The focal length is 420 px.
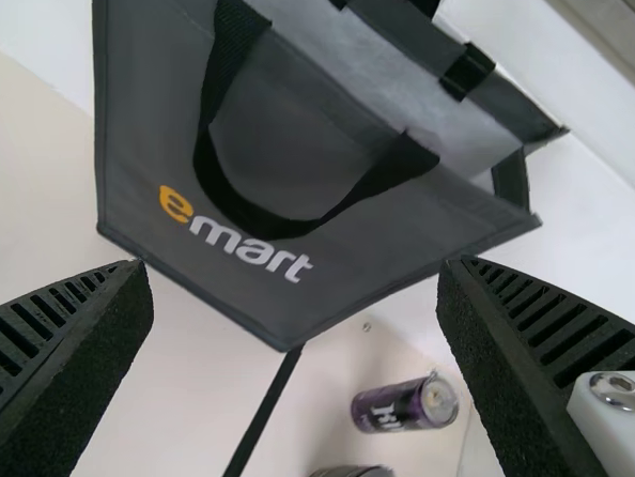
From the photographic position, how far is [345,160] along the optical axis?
257 mm

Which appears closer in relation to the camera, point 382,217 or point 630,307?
point 382,217

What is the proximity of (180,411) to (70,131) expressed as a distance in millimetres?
391

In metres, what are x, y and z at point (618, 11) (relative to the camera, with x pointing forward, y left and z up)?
(0.395, -0.288, 0.217)

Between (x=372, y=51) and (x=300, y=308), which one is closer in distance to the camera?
(x=372, y=51)

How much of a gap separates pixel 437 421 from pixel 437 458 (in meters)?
0.20

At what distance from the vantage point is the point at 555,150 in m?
0.36

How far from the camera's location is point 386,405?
1.670 feet

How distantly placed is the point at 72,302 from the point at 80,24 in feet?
1.64

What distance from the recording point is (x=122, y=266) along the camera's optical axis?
107mm

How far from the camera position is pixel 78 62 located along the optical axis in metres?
0.52

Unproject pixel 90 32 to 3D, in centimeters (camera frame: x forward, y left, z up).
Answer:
(47.2, 25.4, 23.1)

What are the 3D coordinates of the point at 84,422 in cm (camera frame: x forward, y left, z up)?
(8.1, 4.5, -3.6)

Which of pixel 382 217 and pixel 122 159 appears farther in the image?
pixel 122 159

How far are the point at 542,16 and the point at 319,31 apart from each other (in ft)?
0.81

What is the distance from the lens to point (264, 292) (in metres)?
0.45

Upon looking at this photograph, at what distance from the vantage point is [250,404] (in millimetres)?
523

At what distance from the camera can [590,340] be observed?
0.07 m

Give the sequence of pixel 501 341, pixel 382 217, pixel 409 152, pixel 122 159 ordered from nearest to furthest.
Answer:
pixel 501 341 < pixel 409 152 < pixel 382 217 < pixel 122 159

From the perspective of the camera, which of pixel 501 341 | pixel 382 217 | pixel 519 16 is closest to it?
pixel 501 341

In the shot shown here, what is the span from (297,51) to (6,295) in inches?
17.06

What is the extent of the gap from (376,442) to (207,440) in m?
0.24

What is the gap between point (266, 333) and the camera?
546 mm
